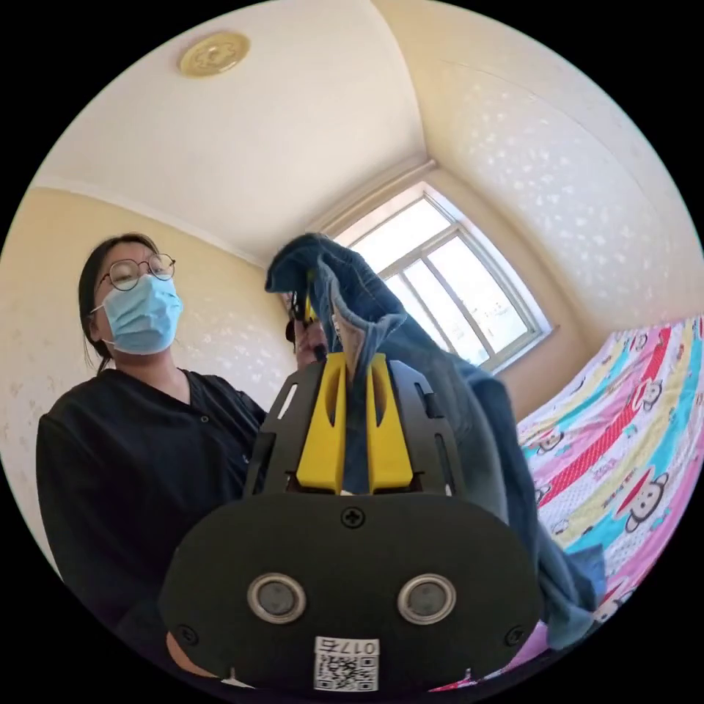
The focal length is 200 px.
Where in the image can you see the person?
(139, 440)

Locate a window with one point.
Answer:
[440, 271]

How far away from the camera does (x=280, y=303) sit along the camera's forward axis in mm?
1985

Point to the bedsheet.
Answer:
[623, 440]

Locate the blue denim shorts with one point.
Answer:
(481, 425)
